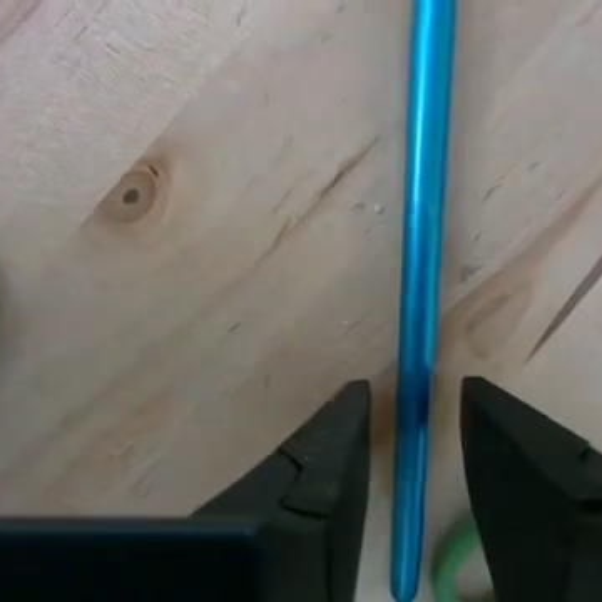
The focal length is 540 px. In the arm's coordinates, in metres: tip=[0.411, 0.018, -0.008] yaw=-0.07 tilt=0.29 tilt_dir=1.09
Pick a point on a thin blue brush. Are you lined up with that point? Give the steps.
Thin blue brush: at (422, 251)
Spot straight below the gripper: (414, 399)
Offset right in the picture ≈ 0.002 m
Offset up in the picture ≈ 0.030 m
Picture right, in the arm's axes = (cos(yaw), sin(yaw)) = (cos(-0.07), sin(-0.07)) = (0.998, -0.070)
Picture up, in the arm's axes = (-sin(yaw), cos(yaw)) = (0.070, 0.998)
Move = offset right · picture right + offset up · picture up = 0.002 · (0.998, -0.070) + 0.030 · (0.070, 0.998) = (0.004, 0.030) m
Goal = tip + move = (0.411, 0.018) + (0.004, 0.030) = (0.415, 0.048) m
Length of the move = √(0.004² + 0.030²) = 0.030 m
Lined up (within 0.02 m)? 0.030 ≥ 0.02, so no
